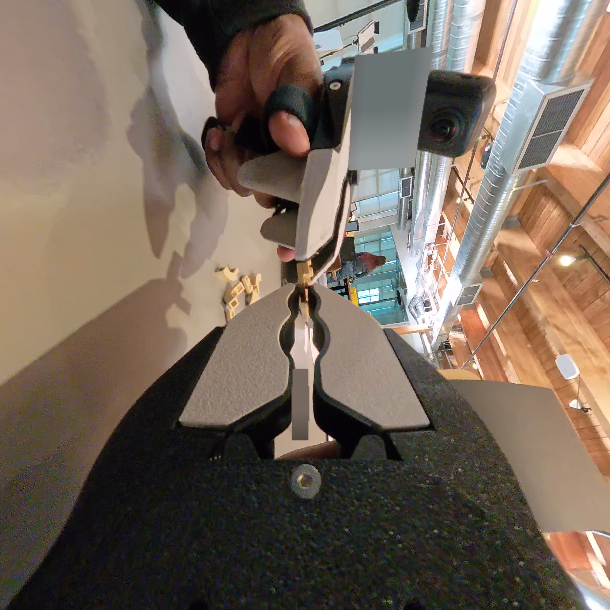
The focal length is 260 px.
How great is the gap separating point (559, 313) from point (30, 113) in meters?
4.413

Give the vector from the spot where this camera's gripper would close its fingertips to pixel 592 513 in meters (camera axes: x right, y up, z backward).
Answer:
(0.568, -0.421, -0.361)

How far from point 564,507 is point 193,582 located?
78.3cm

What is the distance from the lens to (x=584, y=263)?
2.891 m

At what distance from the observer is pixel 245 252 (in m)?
0.269

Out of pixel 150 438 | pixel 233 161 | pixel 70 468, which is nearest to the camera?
pixel 150 438

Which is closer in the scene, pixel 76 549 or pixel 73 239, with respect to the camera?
pixel 76 549

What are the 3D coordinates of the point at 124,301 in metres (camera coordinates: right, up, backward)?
(-0.086, 0.002, -0.123)

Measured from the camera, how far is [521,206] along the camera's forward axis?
3.726 metres

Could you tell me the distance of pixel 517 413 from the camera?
1.995 ft

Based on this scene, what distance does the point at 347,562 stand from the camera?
4.0 cm

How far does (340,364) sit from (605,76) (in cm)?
413.9

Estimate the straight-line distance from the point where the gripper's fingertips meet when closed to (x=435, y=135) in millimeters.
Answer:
149

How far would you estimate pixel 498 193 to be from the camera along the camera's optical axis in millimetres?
2880

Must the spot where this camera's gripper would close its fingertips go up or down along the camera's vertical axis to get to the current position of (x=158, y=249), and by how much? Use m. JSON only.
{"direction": "up", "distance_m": 0.023}

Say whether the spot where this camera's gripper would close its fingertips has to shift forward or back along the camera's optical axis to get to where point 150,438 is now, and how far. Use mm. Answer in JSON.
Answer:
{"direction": "back", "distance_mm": 84}

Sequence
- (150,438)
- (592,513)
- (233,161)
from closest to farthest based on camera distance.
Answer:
(150,438) < (233,161) < (592,513)

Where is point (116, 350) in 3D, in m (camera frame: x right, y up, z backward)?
(-0.084, -0.020, -0.114)

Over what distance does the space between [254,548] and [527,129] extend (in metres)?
3.304

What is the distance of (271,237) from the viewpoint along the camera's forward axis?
182 mm

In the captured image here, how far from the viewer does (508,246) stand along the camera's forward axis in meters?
3.699

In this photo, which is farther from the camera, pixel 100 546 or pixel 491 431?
pixel 491 431

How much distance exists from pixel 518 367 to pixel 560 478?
4487 millimetres

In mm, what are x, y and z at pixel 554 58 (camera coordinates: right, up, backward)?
(1878, 1852, -1924)

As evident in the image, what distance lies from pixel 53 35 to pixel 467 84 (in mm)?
214

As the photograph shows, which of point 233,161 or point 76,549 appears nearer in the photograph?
point 76,549

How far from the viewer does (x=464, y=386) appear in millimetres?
630
